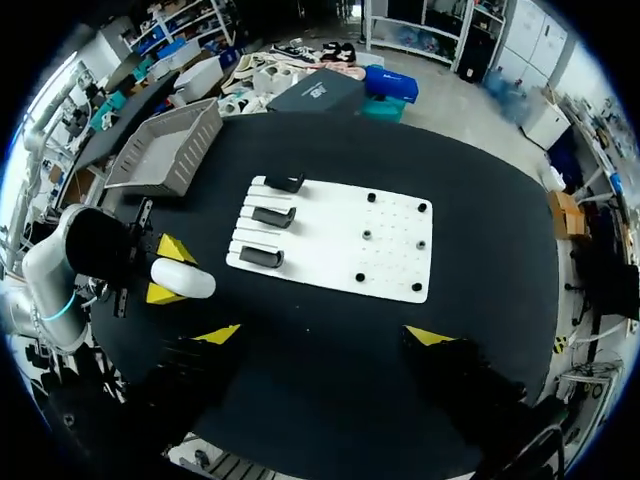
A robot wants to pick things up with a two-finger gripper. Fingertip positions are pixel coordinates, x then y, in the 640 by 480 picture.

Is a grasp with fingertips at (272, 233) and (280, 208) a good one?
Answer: Yes

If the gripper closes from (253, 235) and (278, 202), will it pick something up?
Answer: Yes

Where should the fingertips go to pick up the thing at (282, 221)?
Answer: [[273, 234], [280, 208]]

